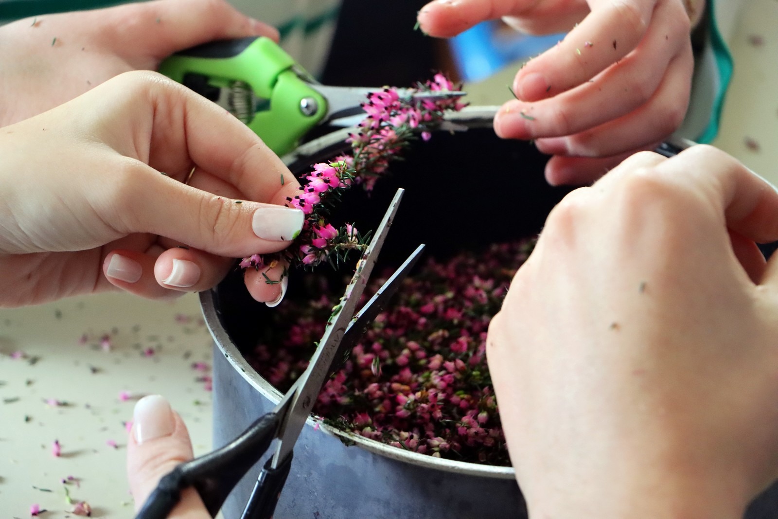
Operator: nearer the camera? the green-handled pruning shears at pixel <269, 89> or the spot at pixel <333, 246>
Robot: The spot at pixel <333, 246>.
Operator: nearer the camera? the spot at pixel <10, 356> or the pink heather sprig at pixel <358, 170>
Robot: The pink heather sprig at pixel <358, 170>.
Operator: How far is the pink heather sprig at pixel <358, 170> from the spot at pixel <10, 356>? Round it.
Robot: 24 cm.
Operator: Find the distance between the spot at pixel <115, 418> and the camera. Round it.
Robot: 46 cm.
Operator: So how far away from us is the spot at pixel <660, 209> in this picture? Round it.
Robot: 28 cm.
